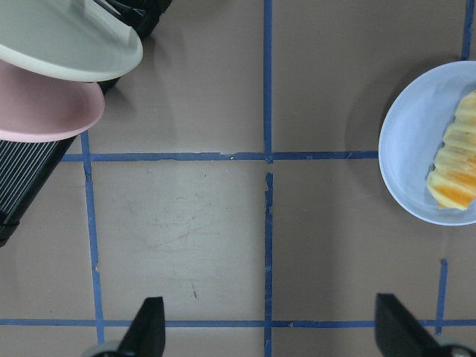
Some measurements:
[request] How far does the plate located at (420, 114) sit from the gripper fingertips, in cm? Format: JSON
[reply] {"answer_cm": 37.9}
